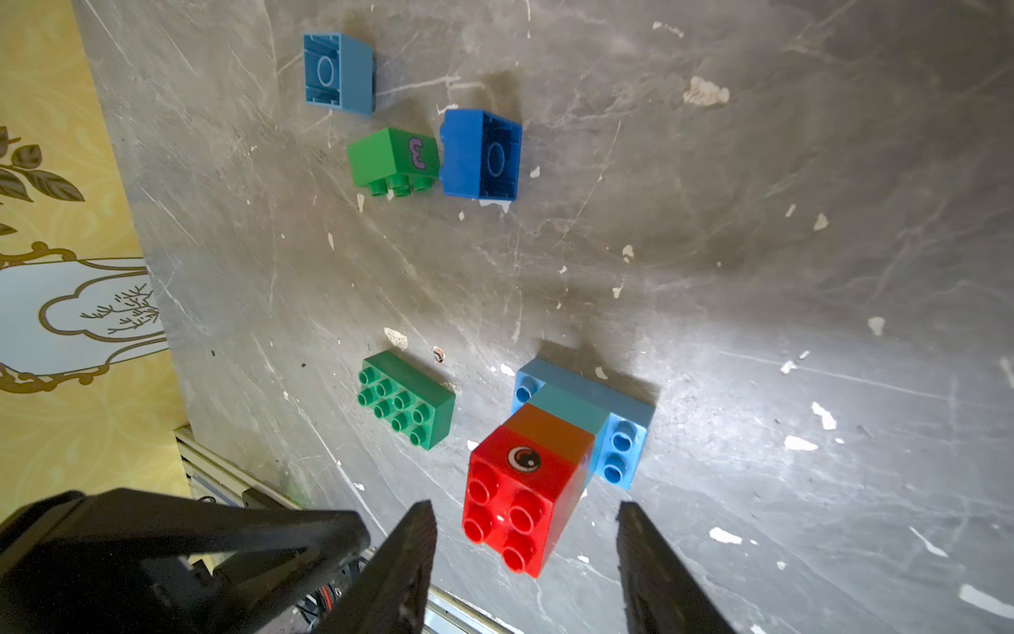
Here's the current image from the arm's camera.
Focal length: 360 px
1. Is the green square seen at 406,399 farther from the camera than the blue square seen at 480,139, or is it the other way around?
I'd go with the green square.
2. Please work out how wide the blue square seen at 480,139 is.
I'd put it at 3.5 cm.
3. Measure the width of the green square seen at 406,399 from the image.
3.8 cm
